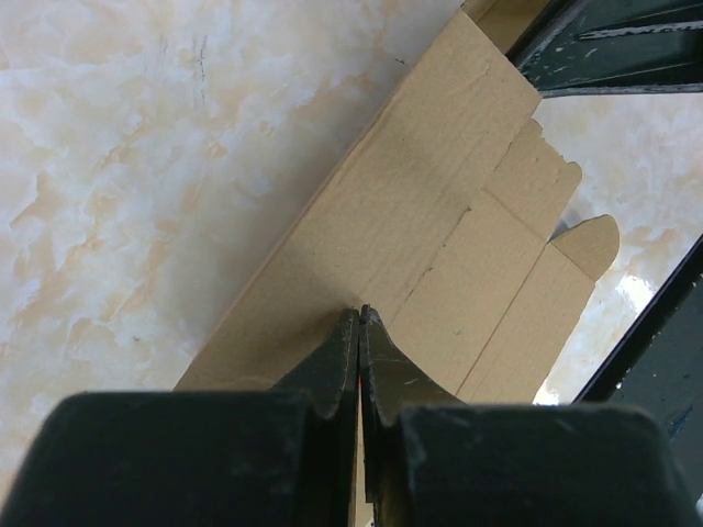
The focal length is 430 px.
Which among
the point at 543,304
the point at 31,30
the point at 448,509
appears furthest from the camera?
the point at 543,304

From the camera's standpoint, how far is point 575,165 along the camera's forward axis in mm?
288

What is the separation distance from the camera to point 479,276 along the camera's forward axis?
26.7 centimetres

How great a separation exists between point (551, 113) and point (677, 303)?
0.572ft

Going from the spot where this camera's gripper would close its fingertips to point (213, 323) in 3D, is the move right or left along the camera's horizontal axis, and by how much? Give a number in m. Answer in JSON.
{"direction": "left", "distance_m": 0.076}

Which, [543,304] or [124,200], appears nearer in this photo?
[124,200]

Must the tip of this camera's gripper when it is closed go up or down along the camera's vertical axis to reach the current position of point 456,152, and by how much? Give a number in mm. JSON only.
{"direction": "up", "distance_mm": 62}

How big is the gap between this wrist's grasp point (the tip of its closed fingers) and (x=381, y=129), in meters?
0.069

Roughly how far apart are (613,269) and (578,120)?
0.352 ft

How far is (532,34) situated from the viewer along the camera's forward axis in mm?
182

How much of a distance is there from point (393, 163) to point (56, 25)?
17.9cm

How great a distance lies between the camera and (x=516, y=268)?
0.275 metres

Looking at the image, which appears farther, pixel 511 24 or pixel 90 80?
pixel 511 24

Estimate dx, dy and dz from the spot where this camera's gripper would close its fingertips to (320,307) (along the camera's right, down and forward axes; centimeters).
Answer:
(-1.4, -0.4, -0.1)

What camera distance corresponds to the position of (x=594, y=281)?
0.966ft

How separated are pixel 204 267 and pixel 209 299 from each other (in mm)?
17

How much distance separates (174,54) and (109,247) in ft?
0.338

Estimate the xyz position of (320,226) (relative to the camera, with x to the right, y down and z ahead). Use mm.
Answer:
(-13, -13, 148)

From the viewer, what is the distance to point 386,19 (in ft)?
0.818

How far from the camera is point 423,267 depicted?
16.0 centimetres

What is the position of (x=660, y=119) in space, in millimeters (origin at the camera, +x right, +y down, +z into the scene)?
(224, -107, 313)

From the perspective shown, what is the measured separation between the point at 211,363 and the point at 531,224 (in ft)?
0.726

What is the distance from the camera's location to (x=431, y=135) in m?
0.160

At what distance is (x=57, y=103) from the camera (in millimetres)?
201

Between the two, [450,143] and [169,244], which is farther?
[169,244]

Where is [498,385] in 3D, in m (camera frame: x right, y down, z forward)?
(0.090, 0.078, 0.272)

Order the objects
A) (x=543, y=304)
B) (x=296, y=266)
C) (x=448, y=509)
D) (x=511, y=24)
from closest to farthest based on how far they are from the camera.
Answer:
(x=448, y=509), (x=296, y=266), (x=511, y=24), (x=543, y=304)
